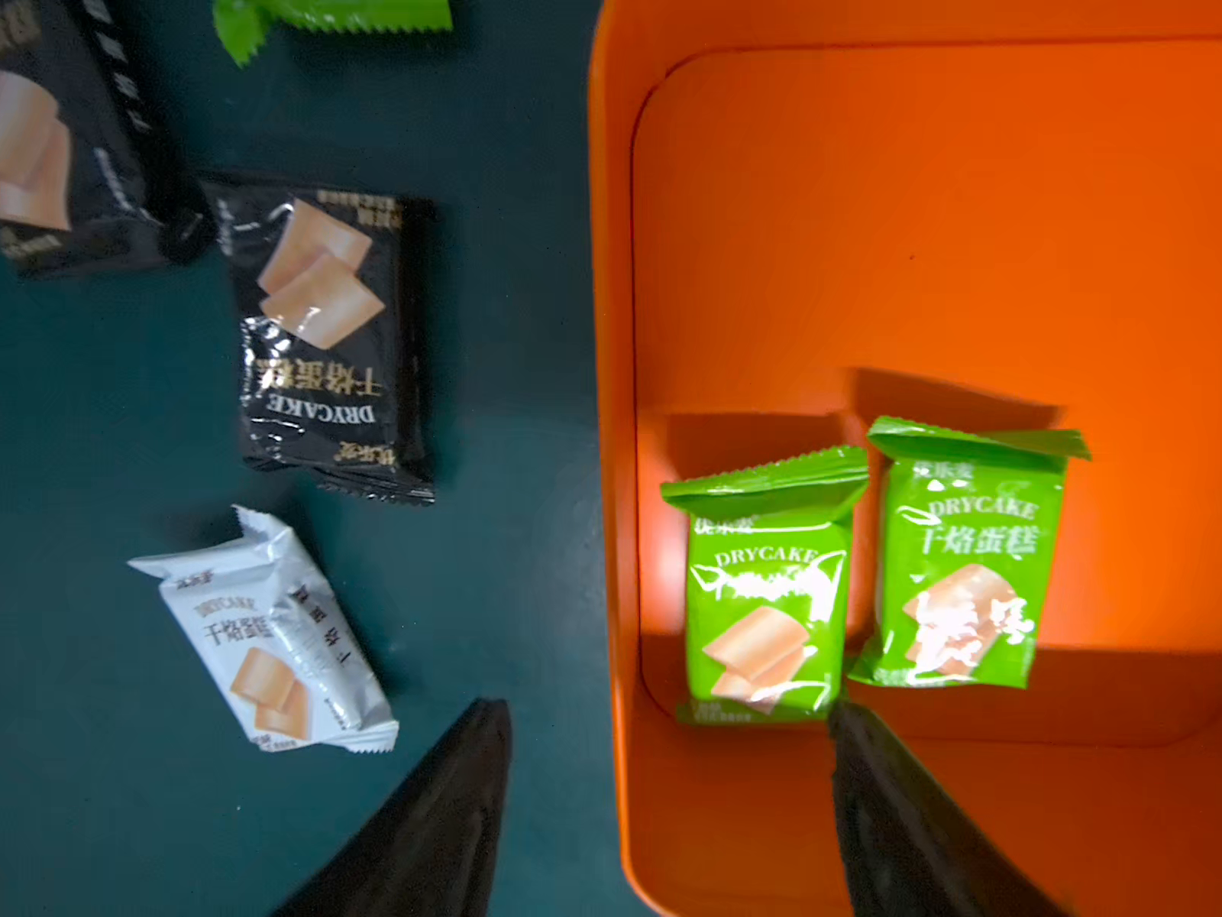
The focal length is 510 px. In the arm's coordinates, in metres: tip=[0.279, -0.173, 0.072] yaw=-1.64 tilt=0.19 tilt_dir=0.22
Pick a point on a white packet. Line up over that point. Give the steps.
White packet: at (247, 594)
Going straight down, the gripper lands at: (682, 596)
Error right in the image ≈ -0.128 m
Error up in the image ≈ -0.005 m
Image right, in the arm's axes = (cos(yaw), sin(yaw)) = (cos(-1.64), sin(-1.64)) = (-0.069, -0.998)
Image up, in the arm's axes = (-sin(yaw), cos(yaw)) = (0.998, -0.069)
Move = error right × image right + error up × image up = -0.128 × (-0.069, -0.998) + (-0.005) × (0.998, -0.069) = (0.004, 0.128) m
Goal = tip + move = (0.279, -0.173) + (0.004, 0.128) = (0.283, -0.045) m
Distance to move = √(0.004² + 0.128²) = 0.128 m
Lined up before moving (within 0.02 m)? 0.128 ≥ 0.02, so no
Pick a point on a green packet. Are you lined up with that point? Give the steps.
Green packet: at (771, 529)
Going straight down, the gripper lands at: (682, 596)
Error right in the image ≈ 0.023 m
Error up in the image ≈ 0.020 m
Image right, in the arm's axes = (cos(yaw), sin(yaw)) = (cos(-1.64), sin(-1.64)) = (-0.069, -0.998)
Image up, in the arm's axes = (-sin(yaw), cos(yaw)) = (0.998, -0.069)
Move = error right × image right + error up × image up = 0.023 × (-0.069, -0.998) + 0.020 × (0.998, -0.069) = (0.018, -0.024) m
Goal = tip + move = (0.279, -0.173) + (0.018, -0.024) = (0.297, -0.197) m
Distance to move = √(0.018² + (-0.024)²) = 0.030 m
Lined up (within 0.02 m)? 0.030 ≥ 0.02, so no
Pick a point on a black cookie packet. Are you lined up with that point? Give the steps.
Black cookie packet: at (89, 196)
Going straight down, the gripper lands at: (682, 596)
Error right in the image ≈ -0.143 m
Error up in the image ≈ 0.096 m
Image right, in the arm's axes = (cos(yaw), sin(yaw)) = (cos(-1.64), sin(-1.64)) = (-0.069, -0.998)
Image up, in the arm's axes = (-sin(yaw), cos(yaw)) = (0.998, -0.069)
Move = error right × image right + error up × image up = -0.143 × (-0.069, -0.998) + 0.096 × (0.998, -0.069) = (0.106, 0.136) m
Goal = tip + move = (0.279, -0.173) + (0.106, 0.136) = (0.385, -0.037) m
Distance to move = √(0.106² + 0.136²) = 0.172 m
Lined up (within 0.02 m)? 0.172 ≥ 0.02, so no
